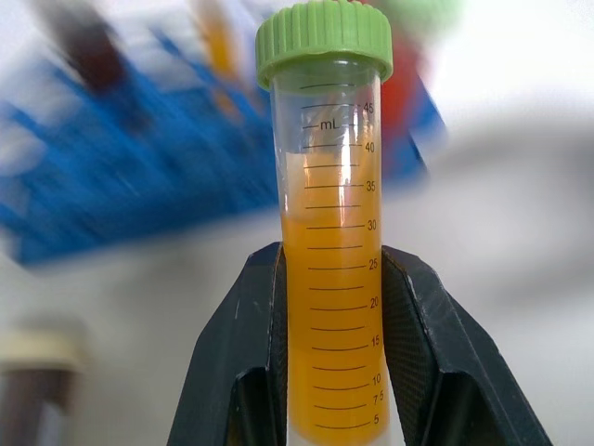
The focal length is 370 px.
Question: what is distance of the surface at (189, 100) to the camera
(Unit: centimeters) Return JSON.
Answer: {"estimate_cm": 20.0}

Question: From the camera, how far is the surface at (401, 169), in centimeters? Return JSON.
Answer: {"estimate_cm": 22.2}

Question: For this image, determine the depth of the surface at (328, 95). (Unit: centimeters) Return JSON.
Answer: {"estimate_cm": 8.4}

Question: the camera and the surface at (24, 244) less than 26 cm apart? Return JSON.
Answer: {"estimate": true}

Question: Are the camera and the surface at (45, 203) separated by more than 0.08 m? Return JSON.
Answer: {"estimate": true}

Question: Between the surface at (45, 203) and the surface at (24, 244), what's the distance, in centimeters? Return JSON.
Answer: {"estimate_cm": 2.5}

